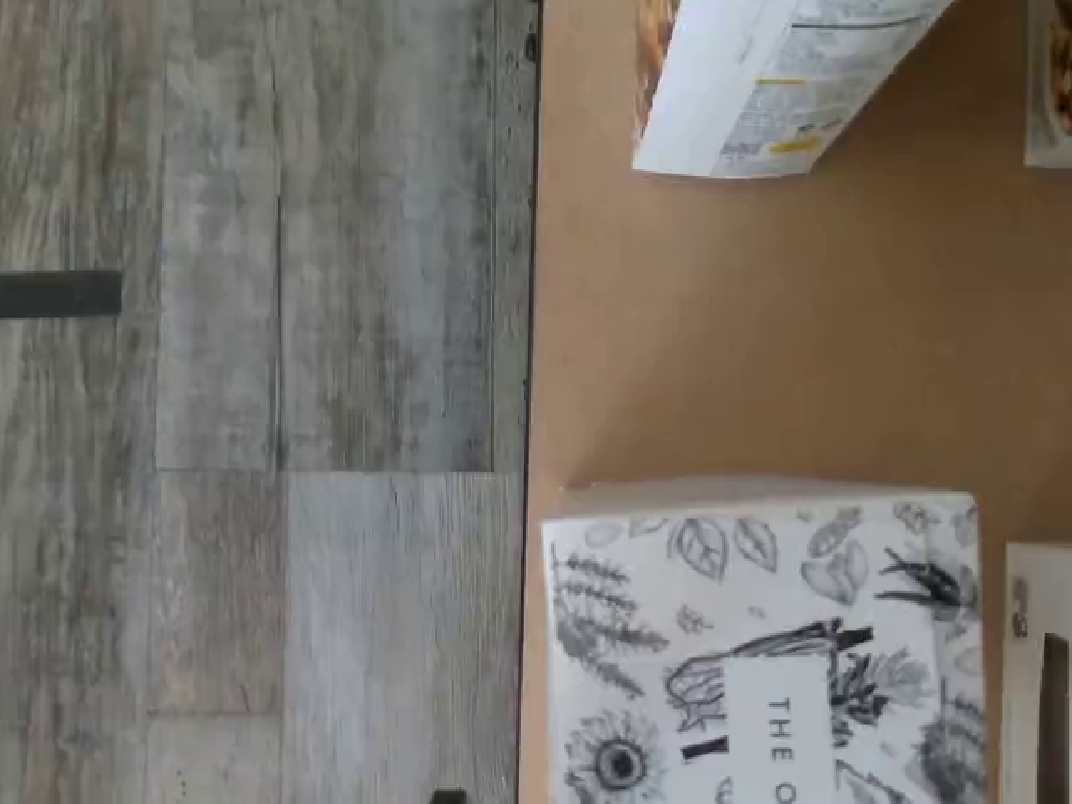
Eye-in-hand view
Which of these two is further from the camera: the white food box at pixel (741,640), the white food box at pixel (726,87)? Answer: The white food box at pixel (726,87) is more distant.
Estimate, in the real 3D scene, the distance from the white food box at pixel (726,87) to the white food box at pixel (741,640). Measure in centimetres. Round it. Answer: It's about 16 cm.
